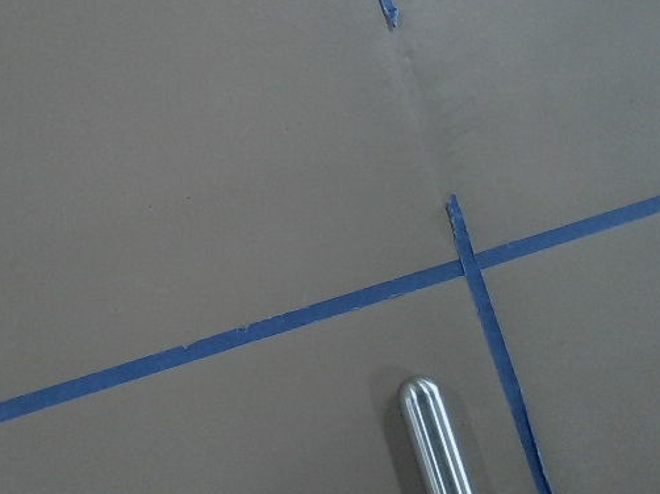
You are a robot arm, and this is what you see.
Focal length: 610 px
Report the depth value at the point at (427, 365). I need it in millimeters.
345 mm
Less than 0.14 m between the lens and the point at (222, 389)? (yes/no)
No
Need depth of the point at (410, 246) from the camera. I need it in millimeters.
352 mm
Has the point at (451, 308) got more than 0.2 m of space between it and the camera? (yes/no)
Yes
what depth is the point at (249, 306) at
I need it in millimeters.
332 mm
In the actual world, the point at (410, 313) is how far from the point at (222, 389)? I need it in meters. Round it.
0.11 m
